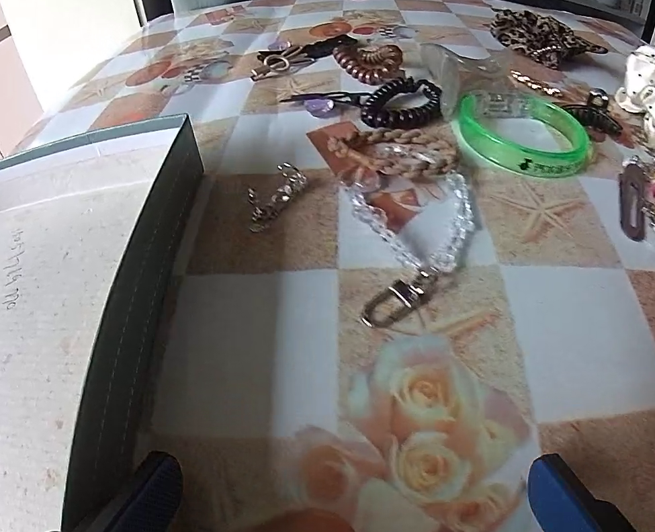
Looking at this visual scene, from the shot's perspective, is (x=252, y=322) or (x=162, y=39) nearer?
(x=252, y=322)

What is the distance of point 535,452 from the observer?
4.15 inches

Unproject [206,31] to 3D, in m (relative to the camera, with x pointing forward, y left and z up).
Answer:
(0.400, 0.136, 0.268)

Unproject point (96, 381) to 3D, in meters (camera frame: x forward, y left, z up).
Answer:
(0.102, 0.067, -0.030)

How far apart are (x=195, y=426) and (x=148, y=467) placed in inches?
1.18

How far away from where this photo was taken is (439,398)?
0.12 meters

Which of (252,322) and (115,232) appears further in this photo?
(115,232)

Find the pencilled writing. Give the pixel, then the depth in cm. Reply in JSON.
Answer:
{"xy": [16, 267], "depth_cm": 16.5}

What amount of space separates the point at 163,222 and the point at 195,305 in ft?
0.12

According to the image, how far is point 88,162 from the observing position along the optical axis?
7.86 inches

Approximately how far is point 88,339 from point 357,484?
0.361ft

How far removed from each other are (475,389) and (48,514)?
0.15 metres

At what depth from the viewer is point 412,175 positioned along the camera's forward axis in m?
0.19

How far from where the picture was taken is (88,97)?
31.3 cm

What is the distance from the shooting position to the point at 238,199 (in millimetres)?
192

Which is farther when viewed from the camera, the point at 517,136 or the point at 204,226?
the point at 517,136

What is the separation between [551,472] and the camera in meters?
0.08

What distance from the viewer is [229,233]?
6.96 inches
